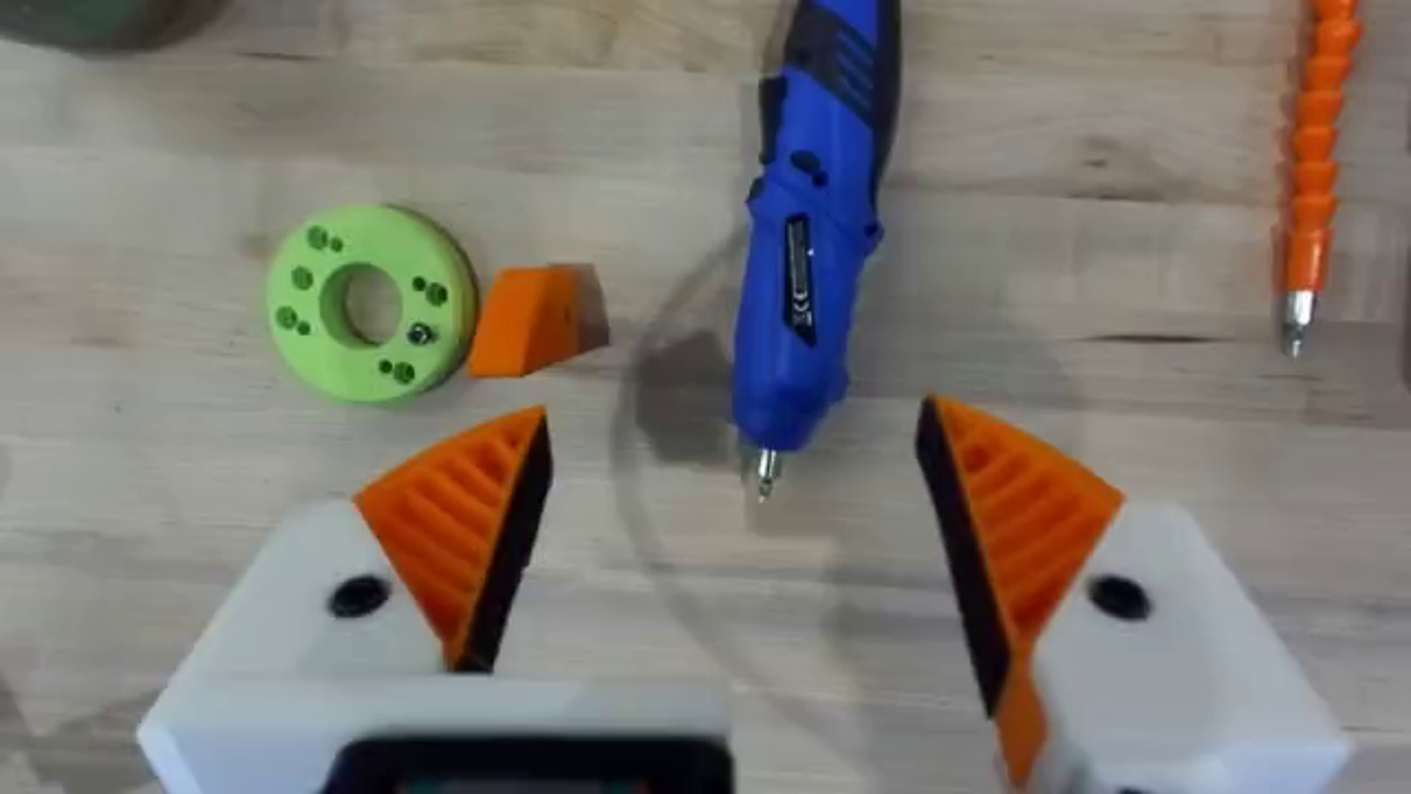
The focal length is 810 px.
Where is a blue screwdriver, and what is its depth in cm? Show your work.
Location: (830, 98)
Opposite edges: (750, 242), (869, 254)
Span in pixels = sqrt((869 - 750)**2 + (254 - 242)**2) = 120 px
Actual span ~ 4.8 cm
Depth = focal length * actual span / span in pixels = 810 * 4.8 / 120 = 32.4 cm
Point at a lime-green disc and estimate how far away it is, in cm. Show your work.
Location: (349, 239)
Opposite edges: (371, 206), (371, 402)
Span in pixels = 402 - 206 = 196 px
Actual span ~ 8.6 cm
Depth = focal length * actual span / span in pixels = 810 * 8.6 / 196 = 35.5 cm
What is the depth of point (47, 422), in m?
0.390
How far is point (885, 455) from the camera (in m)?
0.367
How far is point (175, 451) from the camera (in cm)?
38.8
